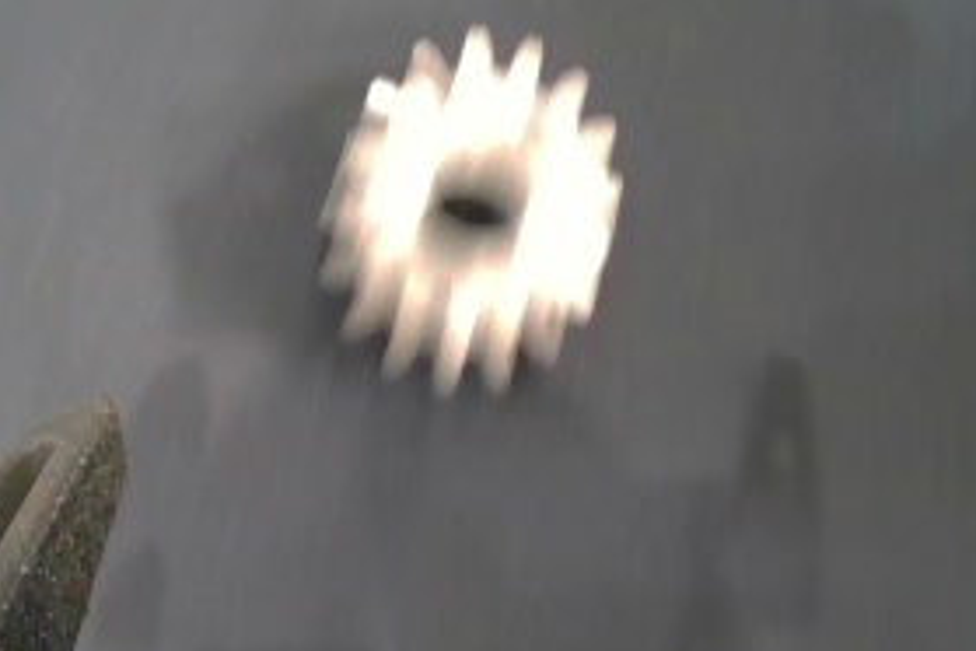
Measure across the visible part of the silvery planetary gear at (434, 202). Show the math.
Actual size ≈ 4.3 cm
Endpoints: (336, 177), (606, 248)
Apparent size = √((606 - 336)² + (248 - 177)²) = 279 px
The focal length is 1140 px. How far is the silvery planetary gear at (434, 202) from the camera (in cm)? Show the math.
Depth = focal length · actual size / apparent size = 1140 · 4.3 / 279 = 17.6 cm
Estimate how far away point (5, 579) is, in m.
0.094
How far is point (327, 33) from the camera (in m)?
0.179
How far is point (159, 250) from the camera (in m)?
0.187
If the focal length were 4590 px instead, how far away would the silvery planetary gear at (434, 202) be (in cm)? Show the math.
Depth = focal length · actual size / apparent size = 4590 · 4.3 / 279 = 70.7 cm
